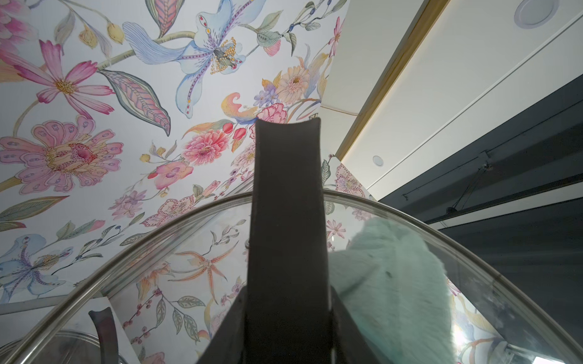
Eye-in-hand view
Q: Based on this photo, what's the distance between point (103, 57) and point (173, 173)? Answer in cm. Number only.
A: 29.7
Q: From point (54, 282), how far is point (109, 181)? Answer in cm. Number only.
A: 32.8
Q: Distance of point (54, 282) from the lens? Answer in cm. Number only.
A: 50.6
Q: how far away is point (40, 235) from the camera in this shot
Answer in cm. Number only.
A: 39.0
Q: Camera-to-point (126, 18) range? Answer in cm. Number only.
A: 25.0
